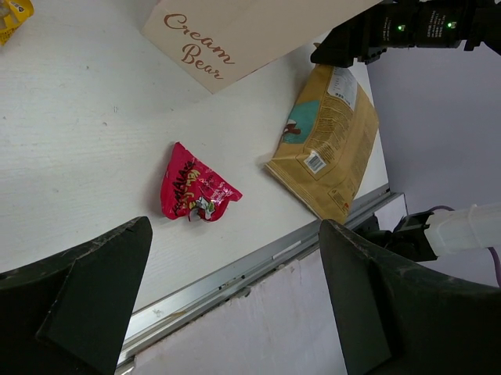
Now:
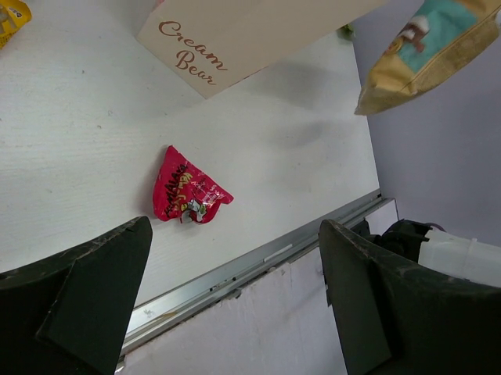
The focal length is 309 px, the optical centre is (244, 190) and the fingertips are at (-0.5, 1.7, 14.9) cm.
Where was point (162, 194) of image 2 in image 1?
[170, 192]
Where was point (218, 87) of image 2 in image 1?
[225, 81]
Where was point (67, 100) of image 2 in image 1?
[72, 97]
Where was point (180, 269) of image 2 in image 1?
[189, 267]
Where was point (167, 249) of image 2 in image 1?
[176, 248]
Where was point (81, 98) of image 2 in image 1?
[85, 94]
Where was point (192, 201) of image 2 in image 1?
[200, 198]
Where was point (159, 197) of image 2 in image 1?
[166, 195]
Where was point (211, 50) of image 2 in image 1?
[218, 43]
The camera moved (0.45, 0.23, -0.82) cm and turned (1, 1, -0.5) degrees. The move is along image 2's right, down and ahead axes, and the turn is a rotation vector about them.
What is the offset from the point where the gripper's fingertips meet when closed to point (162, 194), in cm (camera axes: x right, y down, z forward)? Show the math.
Same point in image 1: (170, 192)
Lens distortion: small
With the camera's turn undone = (170, 192) rotated by (-1, -1, 0.5) degrees = (164, 197)
Disparity in y = 197 - 194 = 3 px, too small to triangulate
Estimated depth ≈ 33.3 cm
Right of the camera = (x - centre x) · depth / focal length = (162 - 244) · 33.3 / 309 = -8.8 cm
Down from the camera = (y - centre y) · depth / focal length = (194 - 190) · 33.3 / 309 = 0.4 cm
Offset = (right, down, depth) - fingertips = (-8.8, 0.4, 33.3) - (-0.5, 1.7, 14.9) = (-8.3, -1.3, 18.4) cm
Is that point where the fingertips would close? no
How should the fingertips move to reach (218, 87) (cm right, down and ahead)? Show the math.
Same point in image 1: (225, 81)
Lens distortion: small
With the camera's turn undone = (225, 81) rotated by (-1, -1, 0.5) degrees = (221, 87)
Disparity in x = 221 - 218 = 3 px, too small to triangulate
Estimated depth ≈ 37.0 cm
Right of the camera ≈ -3.2 cm
Down from the camera ≈ -12.5 cm
Offset = (right, down, depth) - fingertips = (-3.2, -12.5, 37.0) - (-0.5, 1.7, 14.9) = (-2.7, -14.2, 22.1) cm
Is that point where the fingertips would close? no
